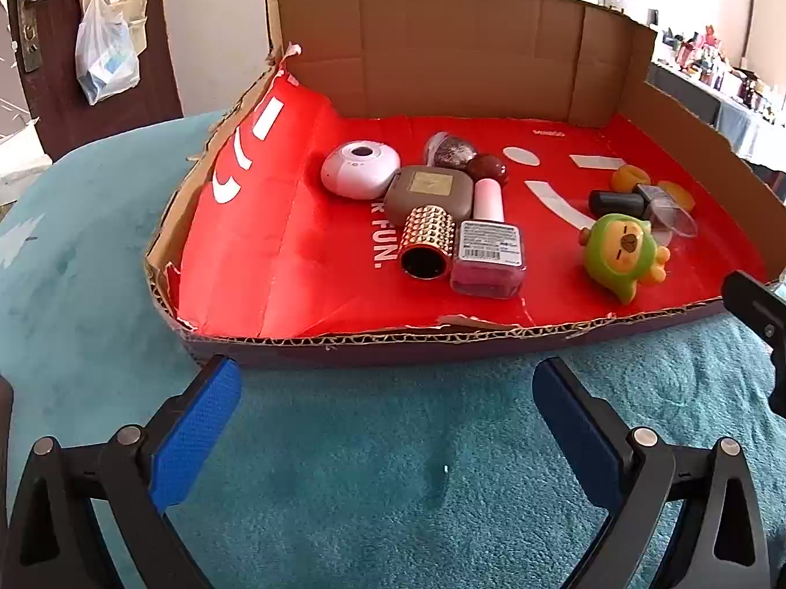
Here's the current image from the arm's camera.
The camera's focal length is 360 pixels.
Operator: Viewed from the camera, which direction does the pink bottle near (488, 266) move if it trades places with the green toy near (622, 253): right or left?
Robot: right
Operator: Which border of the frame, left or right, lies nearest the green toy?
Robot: right
